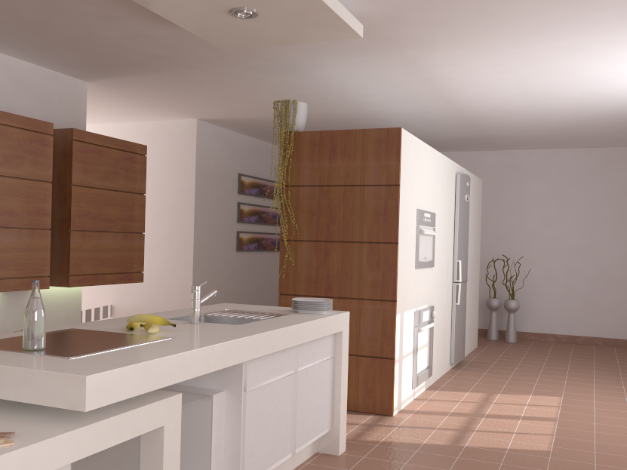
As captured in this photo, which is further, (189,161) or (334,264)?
(189,161)

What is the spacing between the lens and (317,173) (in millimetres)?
4854

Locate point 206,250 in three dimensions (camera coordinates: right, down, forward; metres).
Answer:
(-1.20, 0.18, 7.50)

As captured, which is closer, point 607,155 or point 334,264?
point 334,264

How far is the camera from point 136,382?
2.04 m

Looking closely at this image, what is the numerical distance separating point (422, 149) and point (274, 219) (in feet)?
13.6

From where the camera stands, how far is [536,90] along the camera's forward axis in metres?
5.53

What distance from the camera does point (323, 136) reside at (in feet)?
15.9

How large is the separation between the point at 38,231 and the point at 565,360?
17.8 ft

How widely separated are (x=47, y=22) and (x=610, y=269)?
7.07 meters

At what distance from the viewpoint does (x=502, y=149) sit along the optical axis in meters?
8.88

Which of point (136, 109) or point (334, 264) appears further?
point (136, 109)

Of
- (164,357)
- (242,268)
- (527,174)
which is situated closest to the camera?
(164,357)

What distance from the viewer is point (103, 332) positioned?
266 centimetres

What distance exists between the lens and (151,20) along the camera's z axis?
4.07 meters

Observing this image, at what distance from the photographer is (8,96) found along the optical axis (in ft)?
16.2

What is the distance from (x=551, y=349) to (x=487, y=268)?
1.30m

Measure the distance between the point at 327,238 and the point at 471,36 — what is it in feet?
5.44

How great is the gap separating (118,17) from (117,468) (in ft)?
9.28

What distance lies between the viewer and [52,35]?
4.43 m

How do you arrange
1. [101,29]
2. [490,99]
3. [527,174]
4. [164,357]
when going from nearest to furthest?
[164,357]
[101,29]
[490,99]
[527,174]

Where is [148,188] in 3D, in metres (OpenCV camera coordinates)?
(-1.85, -0.52, 7.50)

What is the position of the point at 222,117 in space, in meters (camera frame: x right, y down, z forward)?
(-0.96, -1.25, 7.14)
